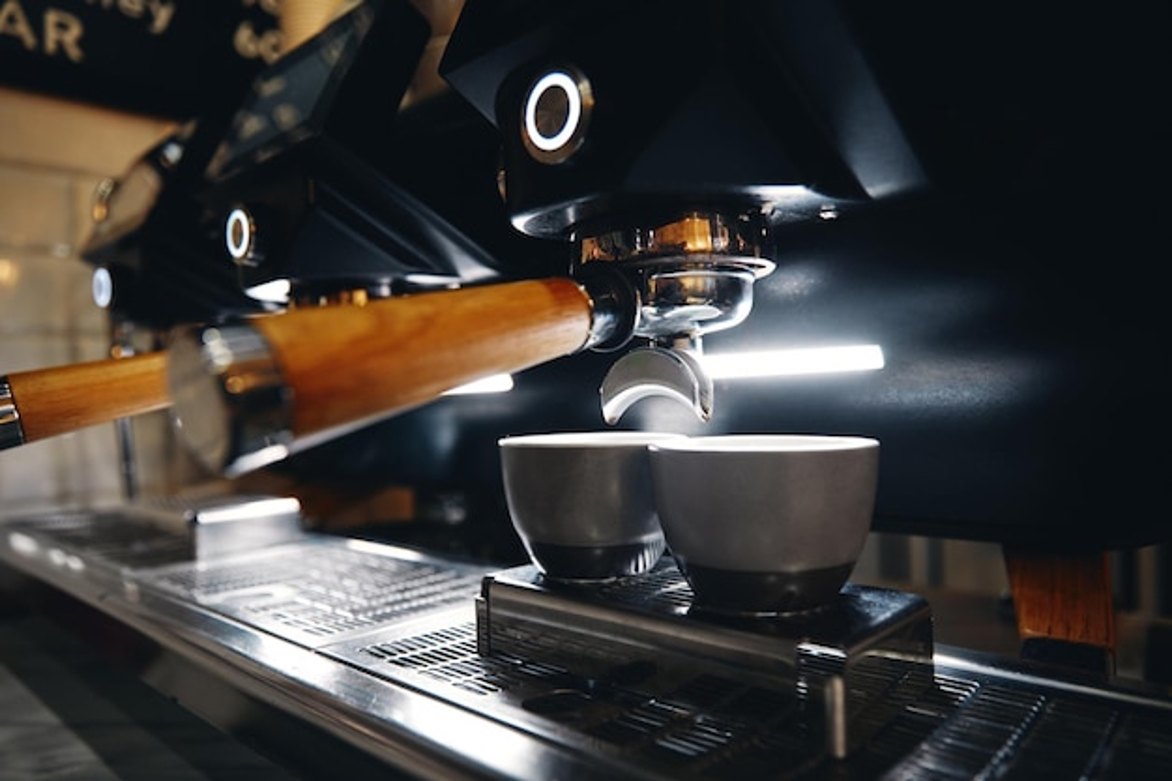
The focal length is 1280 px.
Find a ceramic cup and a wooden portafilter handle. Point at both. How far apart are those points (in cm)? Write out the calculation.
Ceramic cup: pixel (764, 515), depth: about 43.1 cm
Wooden portafilter handle: pixel (371, 362), depth: about 37.8 cm
Difference in the image plane: about 13.4 cm
Depth difference = 43.1 - 37.8 = 5.3 cm
Total distance = sqrt(difference in the image plane^2 + depth difference^2) = sqrt(13.4^2 + 5.3^2) = 14.4 cm
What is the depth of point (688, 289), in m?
0.475
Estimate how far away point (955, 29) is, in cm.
45.0
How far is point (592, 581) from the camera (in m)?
0.516
